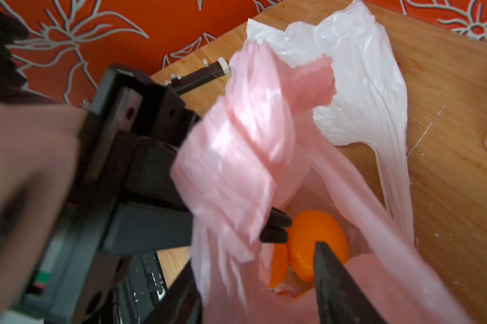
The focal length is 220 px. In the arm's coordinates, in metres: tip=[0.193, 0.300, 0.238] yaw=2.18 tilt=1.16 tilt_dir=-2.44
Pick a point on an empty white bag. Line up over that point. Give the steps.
Empty white bag: pixel (356, 76)
Going straight down, the gripper lands at: (302, 298)
Offset right in the image ≈ 0.132 m
Offset up in the image ≈ 0.299 m
Image right, in the arm's axes = (cos(yaw), sin(yaw)) = (cos(2.18), sin(2.18)) = (-0.572, 0.820)
Image up, in the arm's axes = (-sin(yaw), cos(yaw)) = (-0.820, -0.572)
Move = offset right * image right + offset up * image up = 0.132 * (-0.572, 0.820) + 0.299 * (-0.820, -0.572) = (-0.321, -0.063) m
Target = tip + move = (0.193, 0.300) + (-0.321, -0.063) = (-0.128, 0.237) m
Length of the move = sqrt((-0.321)^2 + (-0.063)^2) = 0.327 m
Lined up before moving (within 0.02 m)? 0.327 >= 0.02, so no
